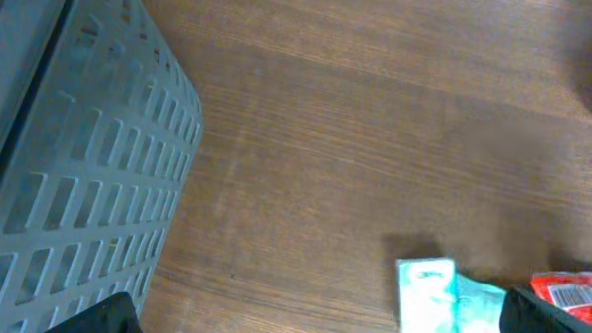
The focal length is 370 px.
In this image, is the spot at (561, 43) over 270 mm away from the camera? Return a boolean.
True
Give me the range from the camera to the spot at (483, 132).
384 mm.
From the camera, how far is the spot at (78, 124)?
192 mm.
